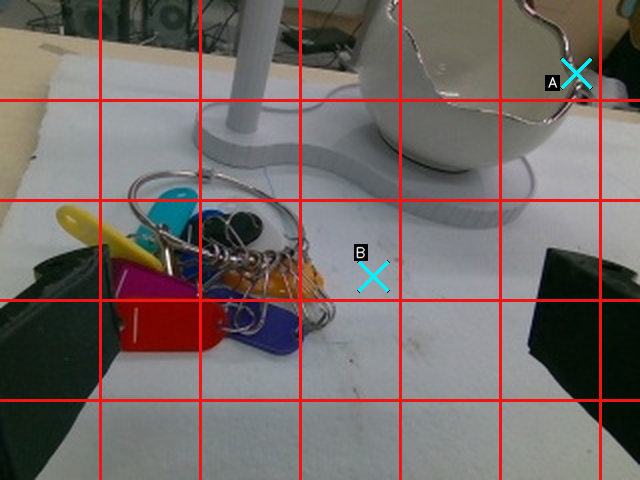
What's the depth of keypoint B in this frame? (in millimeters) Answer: 230 mm
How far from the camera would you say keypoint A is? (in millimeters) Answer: 284 mm
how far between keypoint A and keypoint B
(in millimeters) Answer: 188 mm
